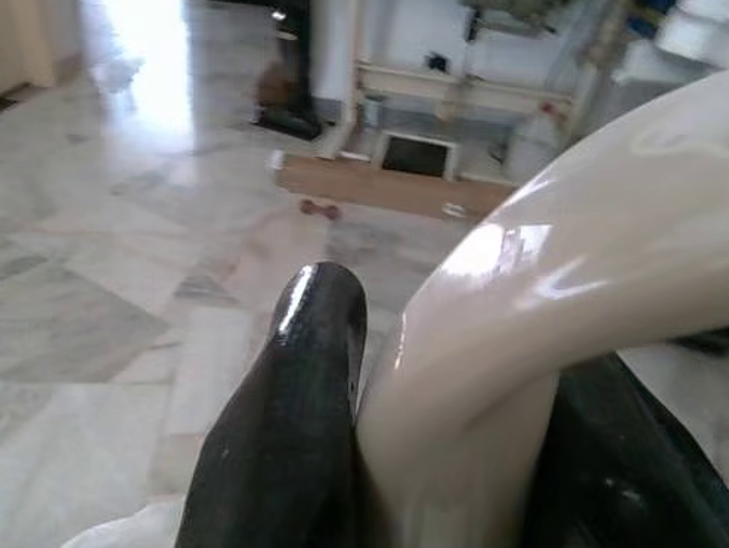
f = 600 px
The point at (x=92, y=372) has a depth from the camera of 1.084 m.
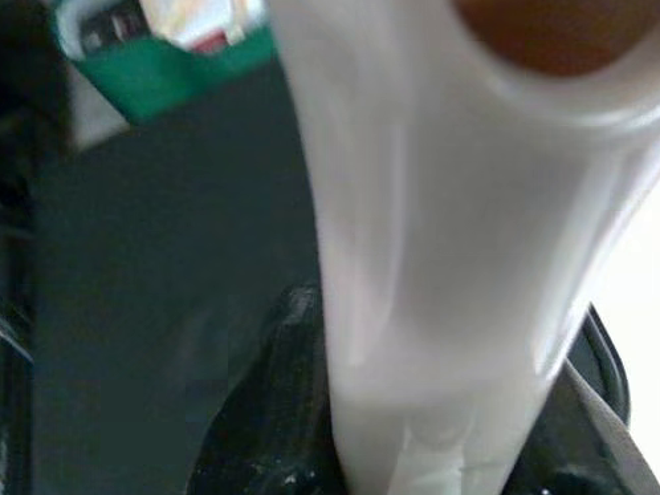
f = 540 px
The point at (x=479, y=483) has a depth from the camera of 0.060 m.
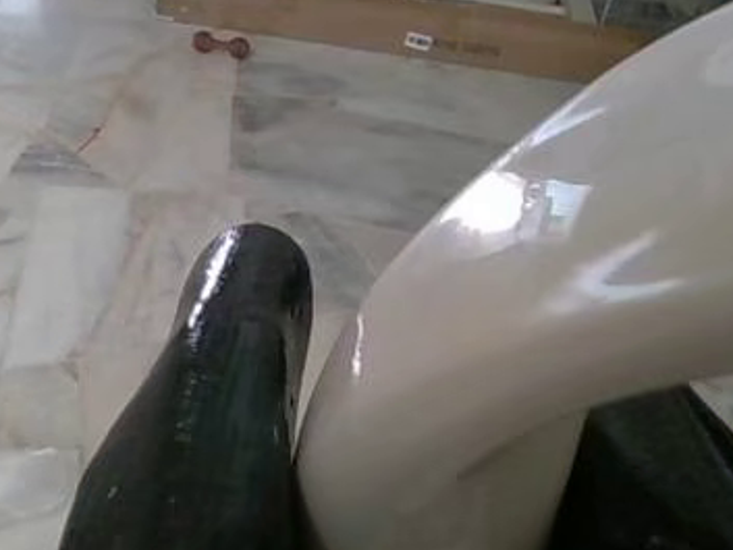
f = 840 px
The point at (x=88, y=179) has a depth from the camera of 1.217 m.
